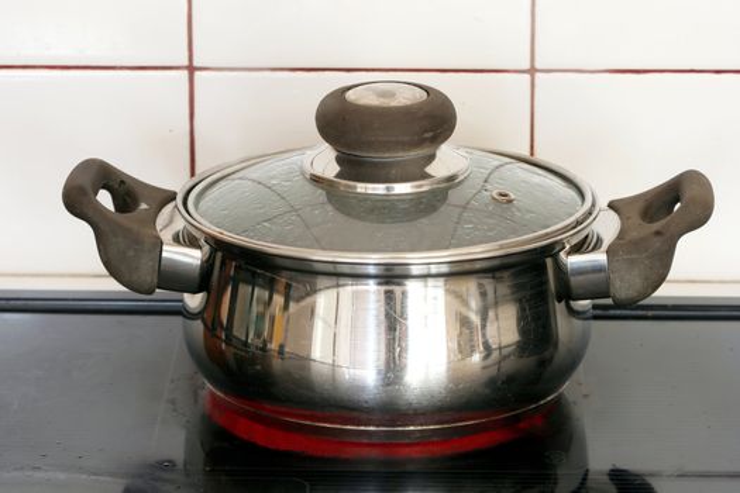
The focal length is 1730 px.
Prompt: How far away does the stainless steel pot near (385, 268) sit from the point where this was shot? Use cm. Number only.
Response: 79.7

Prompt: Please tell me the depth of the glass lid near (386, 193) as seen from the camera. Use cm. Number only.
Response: 85.7

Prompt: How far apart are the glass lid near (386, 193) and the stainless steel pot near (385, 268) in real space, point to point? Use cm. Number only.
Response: 7.0

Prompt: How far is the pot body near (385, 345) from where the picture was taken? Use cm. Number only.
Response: 80.9

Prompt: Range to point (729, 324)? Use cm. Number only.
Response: 101.8

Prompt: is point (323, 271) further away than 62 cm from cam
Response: yes

